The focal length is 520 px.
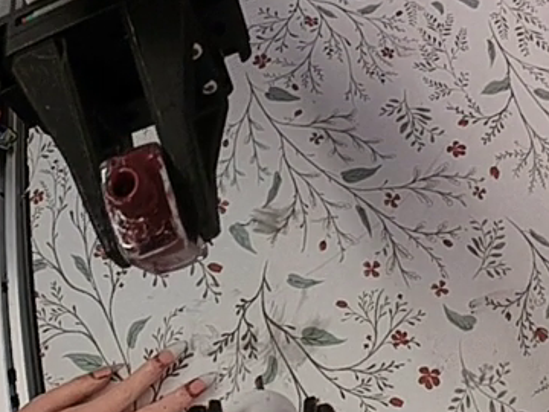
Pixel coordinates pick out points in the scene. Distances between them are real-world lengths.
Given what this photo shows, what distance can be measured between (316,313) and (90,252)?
0.622 ft

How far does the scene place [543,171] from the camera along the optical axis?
1.363 feet

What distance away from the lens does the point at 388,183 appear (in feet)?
1.386

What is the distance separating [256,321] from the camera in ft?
1.233

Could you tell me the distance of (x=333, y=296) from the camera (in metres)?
0.381

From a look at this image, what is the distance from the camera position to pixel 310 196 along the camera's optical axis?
42.3 centimetres

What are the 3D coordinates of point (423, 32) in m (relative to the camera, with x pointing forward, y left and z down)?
(0.505, -0.156, -0.177)

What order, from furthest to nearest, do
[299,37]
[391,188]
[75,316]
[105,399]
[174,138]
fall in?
[299,37]
[391,188]
[75,316]
[105,399]
[174,138]

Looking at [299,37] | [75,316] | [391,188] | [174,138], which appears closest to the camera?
[174,138]

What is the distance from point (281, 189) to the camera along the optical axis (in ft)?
1.404

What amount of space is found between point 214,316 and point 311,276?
7.8 cm

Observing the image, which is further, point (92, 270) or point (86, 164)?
point (92, 270)

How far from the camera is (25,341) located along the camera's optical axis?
0.381 m

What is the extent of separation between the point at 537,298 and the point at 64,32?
367 mm

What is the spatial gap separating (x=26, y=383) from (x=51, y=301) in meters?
0.071

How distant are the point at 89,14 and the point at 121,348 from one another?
0.278 metres

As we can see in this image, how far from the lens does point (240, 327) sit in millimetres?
374

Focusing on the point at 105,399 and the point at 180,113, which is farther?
the point at 105,399

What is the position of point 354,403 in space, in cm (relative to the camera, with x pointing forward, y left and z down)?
(34.1, -5.6, 13.7)

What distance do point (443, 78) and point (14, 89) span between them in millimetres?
402

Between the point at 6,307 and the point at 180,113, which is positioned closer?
the point at 180,113

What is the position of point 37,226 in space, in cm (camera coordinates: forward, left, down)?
(42.6, 20.8, 2.1)

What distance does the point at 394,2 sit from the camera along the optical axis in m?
0.532
